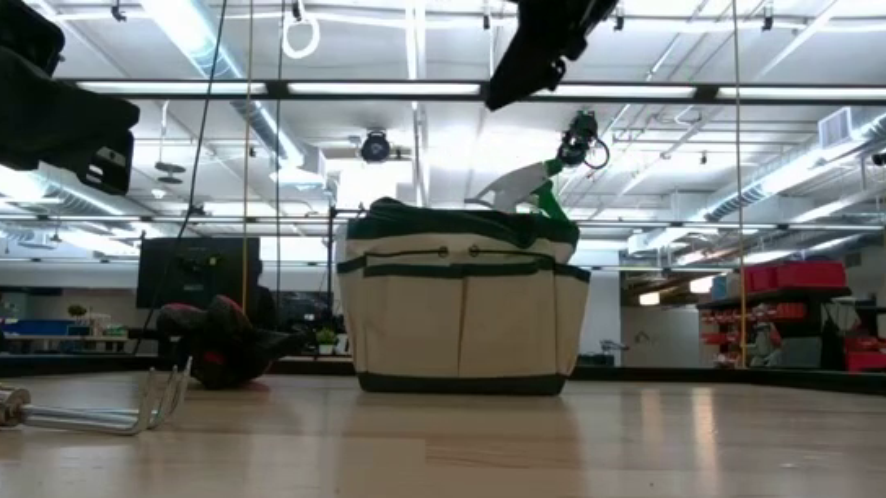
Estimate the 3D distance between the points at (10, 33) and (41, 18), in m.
0.024
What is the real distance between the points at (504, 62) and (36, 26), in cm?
35.5
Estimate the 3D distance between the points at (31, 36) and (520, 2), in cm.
37.0
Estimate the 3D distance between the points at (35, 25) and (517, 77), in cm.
36.6
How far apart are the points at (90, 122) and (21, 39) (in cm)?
10.1
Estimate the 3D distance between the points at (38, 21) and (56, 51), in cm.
2.8
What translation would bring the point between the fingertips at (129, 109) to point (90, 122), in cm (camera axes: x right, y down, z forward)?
-2.0, 1.1, -0.8
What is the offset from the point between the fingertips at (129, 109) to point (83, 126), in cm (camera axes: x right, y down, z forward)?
-2.5, 1.3, -0.7
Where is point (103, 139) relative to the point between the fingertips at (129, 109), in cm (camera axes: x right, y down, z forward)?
-2.5, 1.5, 1.3
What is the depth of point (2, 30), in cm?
35.3
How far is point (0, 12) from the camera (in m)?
0.349
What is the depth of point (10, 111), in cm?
33.0
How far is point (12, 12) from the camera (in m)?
0.355
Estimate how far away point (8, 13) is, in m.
0.353
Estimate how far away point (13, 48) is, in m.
0.364
